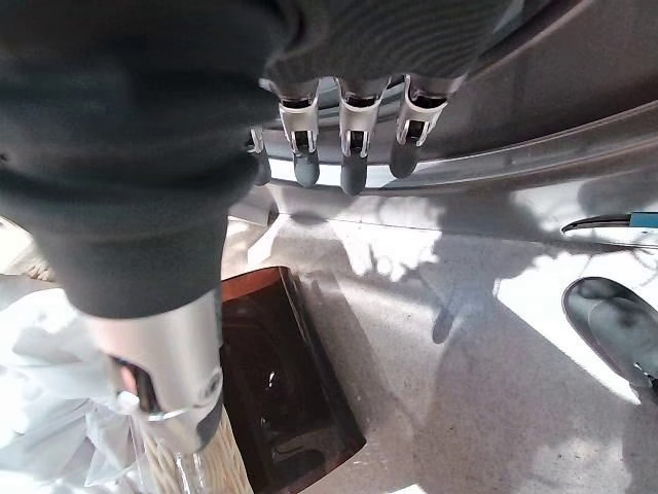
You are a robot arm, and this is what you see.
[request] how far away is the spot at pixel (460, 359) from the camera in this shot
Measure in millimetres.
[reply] 497 mm
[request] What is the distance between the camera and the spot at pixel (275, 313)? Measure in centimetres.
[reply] 60.9 cm
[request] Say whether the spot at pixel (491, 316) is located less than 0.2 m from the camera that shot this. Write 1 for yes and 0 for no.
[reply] 0
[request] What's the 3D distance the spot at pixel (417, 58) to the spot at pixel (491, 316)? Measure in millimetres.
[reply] 502 mm
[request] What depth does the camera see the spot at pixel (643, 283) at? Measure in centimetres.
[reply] 39.6 cm
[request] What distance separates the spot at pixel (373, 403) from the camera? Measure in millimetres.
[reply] 544 mm
